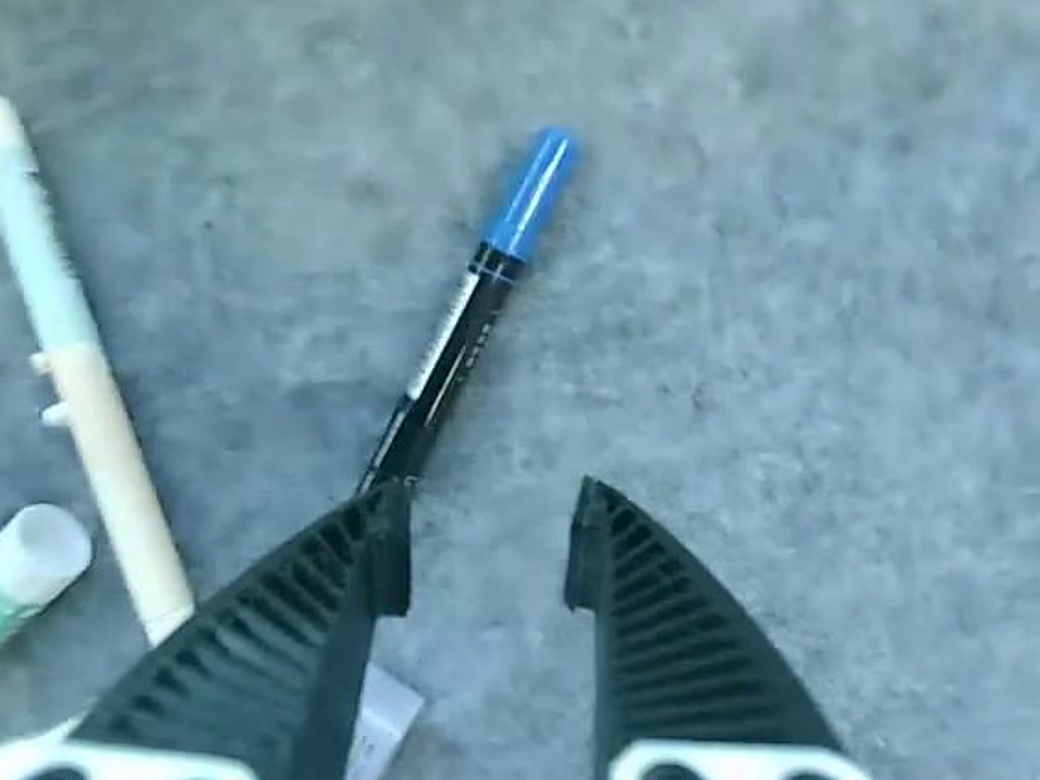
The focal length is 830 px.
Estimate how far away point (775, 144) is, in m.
0.159
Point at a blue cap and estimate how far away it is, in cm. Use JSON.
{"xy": [514, 232], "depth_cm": 16.4}
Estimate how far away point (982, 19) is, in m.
0.150
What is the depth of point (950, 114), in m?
0.152
